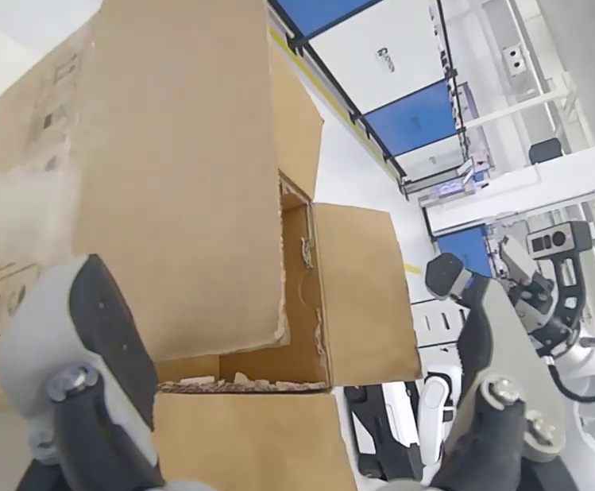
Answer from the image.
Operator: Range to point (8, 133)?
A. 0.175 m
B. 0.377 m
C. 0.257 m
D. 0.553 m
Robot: C
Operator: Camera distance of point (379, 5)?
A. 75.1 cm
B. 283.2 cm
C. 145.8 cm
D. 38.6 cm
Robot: B
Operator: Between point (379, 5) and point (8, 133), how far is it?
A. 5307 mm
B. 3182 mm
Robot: B
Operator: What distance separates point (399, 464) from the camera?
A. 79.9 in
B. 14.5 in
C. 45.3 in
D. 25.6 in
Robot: A
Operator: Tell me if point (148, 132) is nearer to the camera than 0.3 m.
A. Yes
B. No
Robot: A
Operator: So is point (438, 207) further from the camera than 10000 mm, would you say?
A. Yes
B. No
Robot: B
